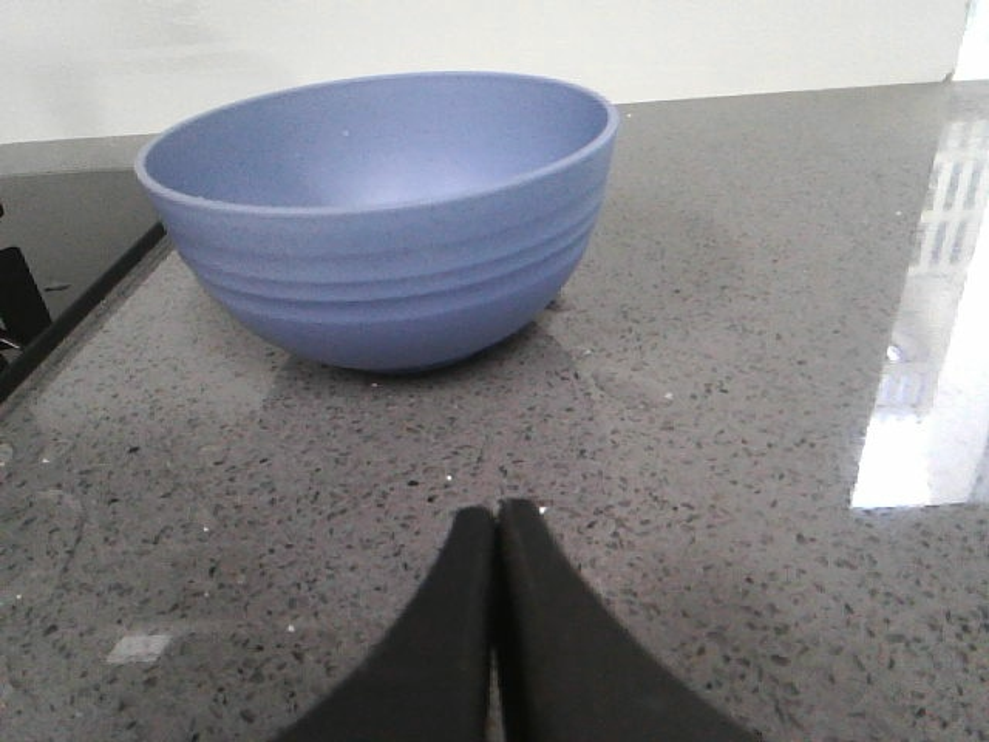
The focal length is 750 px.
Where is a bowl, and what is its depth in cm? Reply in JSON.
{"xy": [379, 217], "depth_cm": 18.1}
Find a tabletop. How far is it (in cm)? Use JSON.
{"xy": [740, 388], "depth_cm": 23.5}
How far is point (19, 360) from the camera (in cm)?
26.8
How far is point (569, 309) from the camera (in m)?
0.284
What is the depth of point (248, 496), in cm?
20.8
